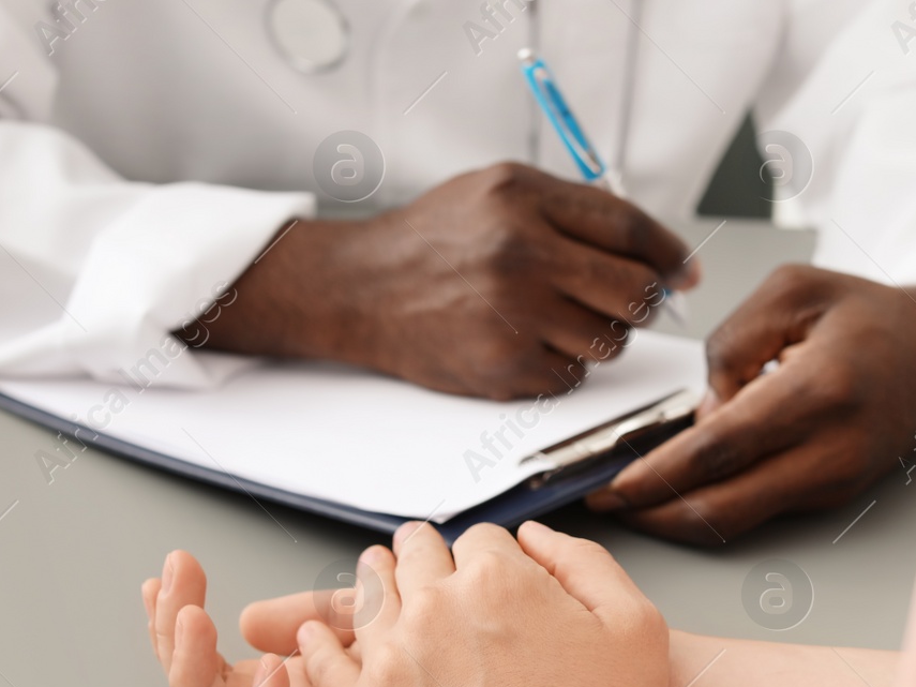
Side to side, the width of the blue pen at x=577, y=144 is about 11 mm.
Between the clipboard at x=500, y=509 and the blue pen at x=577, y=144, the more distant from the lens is the blue pen.
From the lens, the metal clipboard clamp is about 618 mm away.
